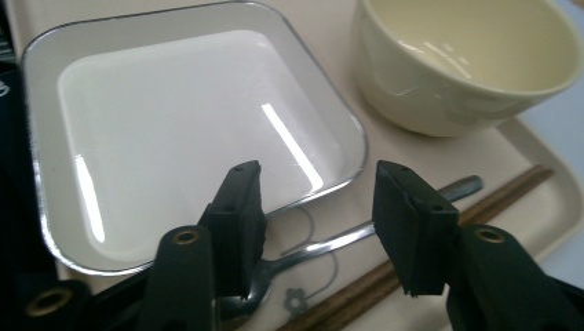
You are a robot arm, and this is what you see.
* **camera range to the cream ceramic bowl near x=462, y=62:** 21.8 cm
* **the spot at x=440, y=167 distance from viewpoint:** 18.4 cm
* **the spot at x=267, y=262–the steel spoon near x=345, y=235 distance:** 4.2 cm
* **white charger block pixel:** Not in this picture
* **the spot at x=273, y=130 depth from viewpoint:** 17.9 cm
